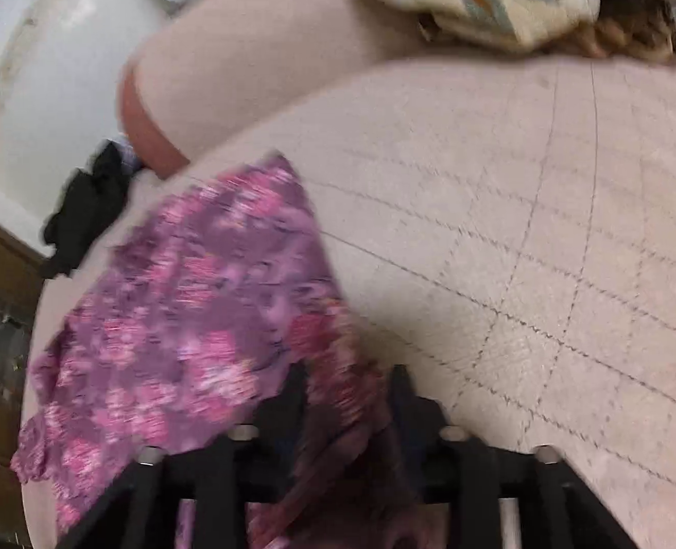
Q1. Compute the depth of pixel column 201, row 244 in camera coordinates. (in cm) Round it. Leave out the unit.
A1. 22

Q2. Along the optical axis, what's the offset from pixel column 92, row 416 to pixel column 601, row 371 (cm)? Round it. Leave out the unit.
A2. -13

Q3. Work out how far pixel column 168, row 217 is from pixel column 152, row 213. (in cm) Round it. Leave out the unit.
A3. 3

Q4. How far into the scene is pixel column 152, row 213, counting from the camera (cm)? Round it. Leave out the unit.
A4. 29

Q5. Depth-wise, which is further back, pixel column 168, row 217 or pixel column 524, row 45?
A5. pixel column 168, row 217

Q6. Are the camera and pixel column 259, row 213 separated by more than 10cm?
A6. Yep.

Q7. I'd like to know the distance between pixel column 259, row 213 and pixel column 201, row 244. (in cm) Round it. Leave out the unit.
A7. 5

